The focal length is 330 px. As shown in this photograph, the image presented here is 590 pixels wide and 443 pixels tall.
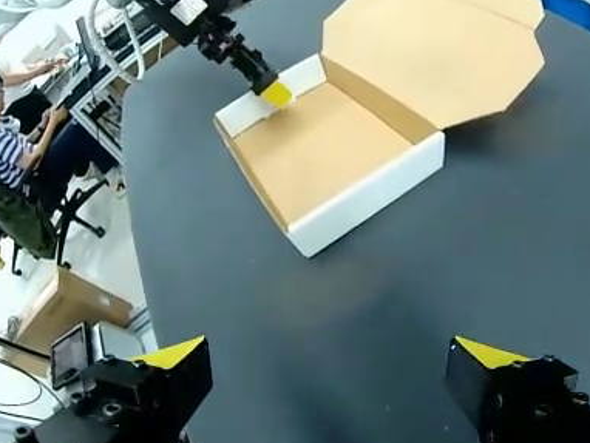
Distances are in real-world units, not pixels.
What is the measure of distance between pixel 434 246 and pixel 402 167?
0.063 meters

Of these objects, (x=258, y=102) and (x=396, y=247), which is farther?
(x=258, y=102)

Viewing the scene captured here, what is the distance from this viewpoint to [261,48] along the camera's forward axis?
0.493m

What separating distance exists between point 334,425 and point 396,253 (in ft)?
0.428

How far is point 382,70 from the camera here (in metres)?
0.279

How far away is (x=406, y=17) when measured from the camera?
27.8 cm

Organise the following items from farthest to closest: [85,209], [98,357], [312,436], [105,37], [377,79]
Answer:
[85,209] > [105,37] > [98,357] > [377,79] > [312,436]

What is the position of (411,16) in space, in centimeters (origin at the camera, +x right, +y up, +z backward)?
(11.5, 21.8, -27.6)

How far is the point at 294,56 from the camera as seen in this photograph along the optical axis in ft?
1.435

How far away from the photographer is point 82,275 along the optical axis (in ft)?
5.375

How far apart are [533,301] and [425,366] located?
88 millimetres

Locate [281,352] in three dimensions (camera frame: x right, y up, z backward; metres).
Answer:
(-0.011, -0.095, -0.222)

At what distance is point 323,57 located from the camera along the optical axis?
1.135ft

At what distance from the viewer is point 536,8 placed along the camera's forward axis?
0.183 m

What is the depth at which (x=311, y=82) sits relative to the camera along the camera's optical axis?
1.220 feet

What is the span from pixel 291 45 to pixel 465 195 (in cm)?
37.5

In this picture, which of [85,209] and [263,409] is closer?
[263,409]
